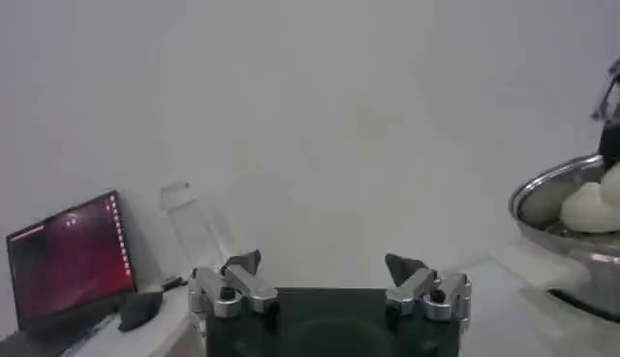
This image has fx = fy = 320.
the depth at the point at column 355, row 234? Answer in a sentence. The depth is 727 millimeters.
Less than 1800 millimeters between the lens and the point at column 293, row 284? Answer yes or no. yes
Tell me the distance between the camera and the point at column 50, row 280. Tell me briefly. Depth: 822 millimeters.
